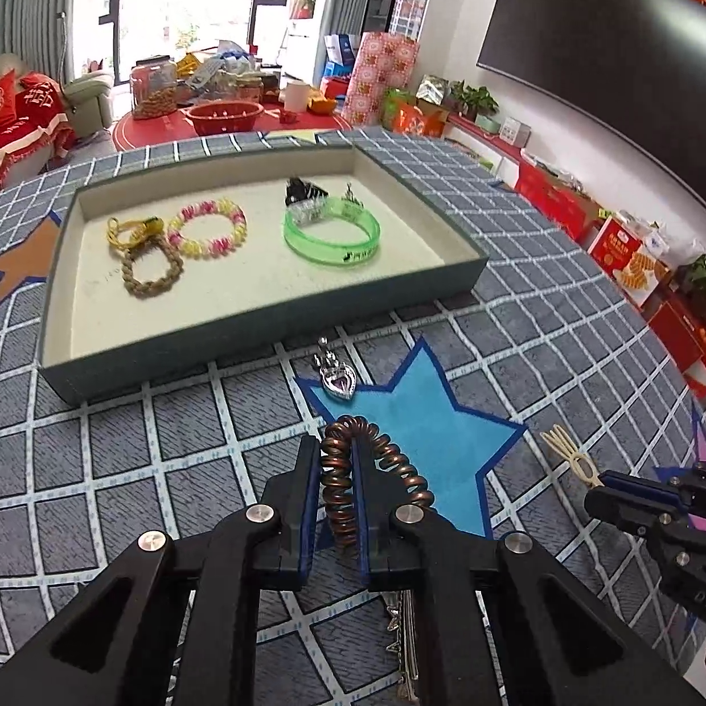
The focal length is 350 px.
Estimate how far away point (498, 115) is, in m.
1.753
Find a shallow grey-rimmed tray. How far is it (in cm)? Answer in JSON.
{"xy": [103, 339], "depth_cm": 17.8}
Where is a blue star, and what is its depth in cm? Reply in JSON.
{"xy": [454, 444], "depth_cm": 17.7}
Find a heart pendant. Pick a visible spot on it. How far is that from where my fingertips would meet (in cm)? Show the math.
Where the fingertips would meet: at (336, 447), depth ≈ 13.1 cm
Heart pendant: at (340, 380), depth ≈ 18.7 cm
Forward = object depth - fingertip depth = 18.7 - 13.1 = 5.6 cm
Right of the fingertips ≈ 0.2 cm
Down from the fingertips ≈ -2.1 cm
Total distance = sqrt(forward^2 + right^2 + down^2) = sqrt(5.6^2 + 0.2^2 + (-2.1)^2) = 6.0 cm
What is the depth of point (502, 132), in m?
1.689
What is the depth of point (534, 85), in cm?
131.3
